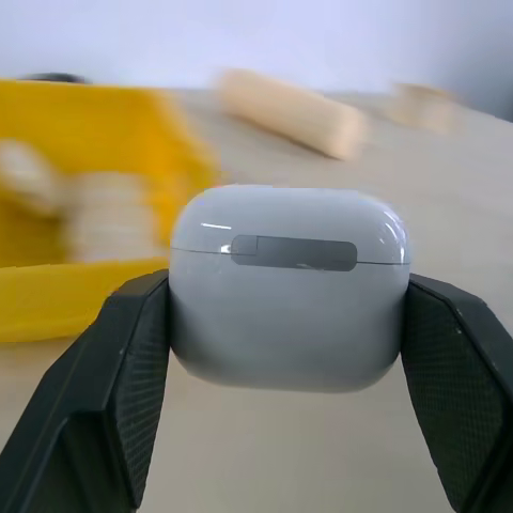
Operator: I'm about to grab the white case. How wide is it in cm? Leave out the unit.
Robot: 4.9
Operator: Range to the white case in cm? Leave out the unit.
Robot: 8.6
